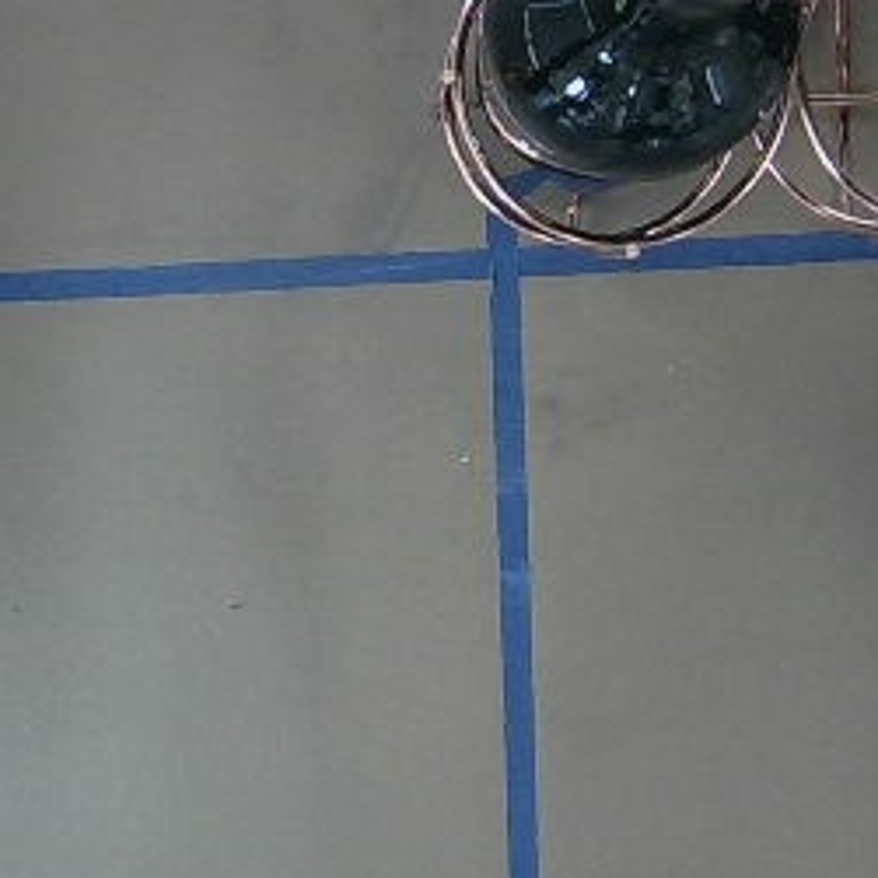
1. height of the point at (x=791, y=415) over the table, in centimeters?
0.0 centimeters
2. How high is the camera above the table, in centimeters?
52.6 centimeters
